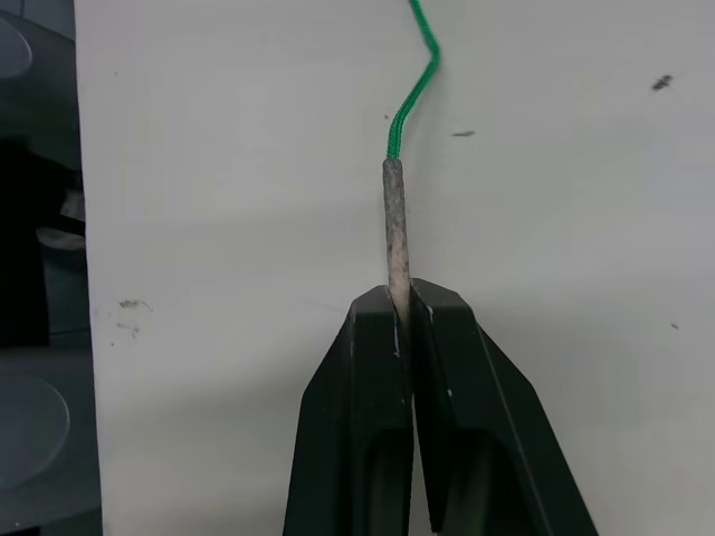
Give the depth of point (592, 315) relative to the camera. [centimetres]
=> 10.4 centimetres.
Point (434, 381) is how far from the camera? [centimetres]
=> 6.8 centimetres.
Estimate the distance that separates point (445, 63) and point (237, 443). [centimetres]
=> 11.3 centimetres.
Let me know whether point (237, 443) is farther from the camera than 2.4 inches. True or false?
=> True.
